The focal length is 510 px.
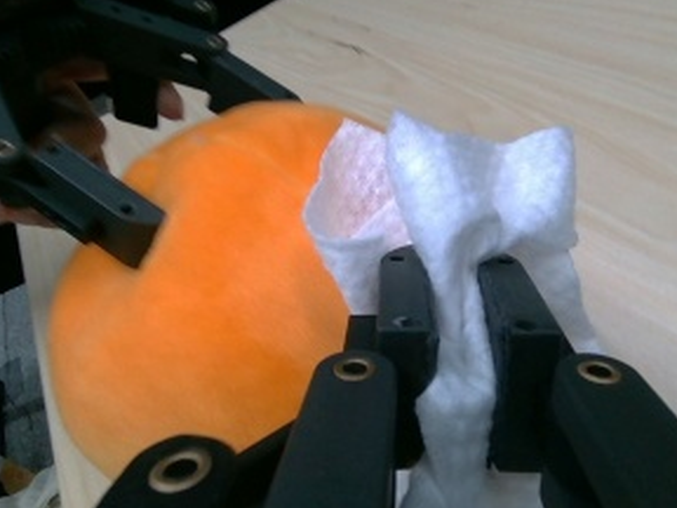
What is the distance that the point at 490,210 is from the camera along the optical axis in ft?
0.305

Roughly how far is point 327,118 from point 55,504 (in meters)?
0.301

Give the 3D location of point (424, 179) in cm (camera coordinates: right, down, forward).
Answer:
(1.6, -1.3, 9.1)

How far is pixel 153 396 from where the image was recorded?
0.117 m

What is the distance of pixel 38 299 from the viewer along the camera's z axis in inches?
11.82

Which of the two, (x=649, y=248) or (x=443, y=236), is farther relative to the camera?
(x=649, y=248)

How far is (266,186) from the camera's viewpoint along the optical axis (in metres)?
0.136

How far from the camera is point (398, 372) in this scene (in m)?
0.075

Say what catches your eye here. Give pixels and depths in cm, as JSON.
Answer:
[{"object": "crumpled white wipe", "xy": [461, 203], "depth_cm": 8.9}]

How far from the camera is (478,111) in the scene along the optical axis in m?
0.272

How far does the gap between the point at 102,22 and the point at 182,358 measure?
126mm

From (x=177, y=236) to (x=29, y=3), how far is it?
0.334ft

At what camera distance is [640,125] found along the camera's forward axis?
0.723 feet

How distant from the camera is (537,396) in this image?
7.2 cm

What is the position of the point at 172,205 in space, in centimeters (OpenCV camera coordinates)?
(-4.3, -1.3, 14.0)

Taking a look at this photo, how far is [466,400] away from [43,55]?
18.4 cm

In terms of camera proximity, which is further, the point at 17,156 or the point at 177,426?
the point at 17,156

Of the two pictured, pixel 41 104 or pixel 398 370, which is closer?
pixel 398 370
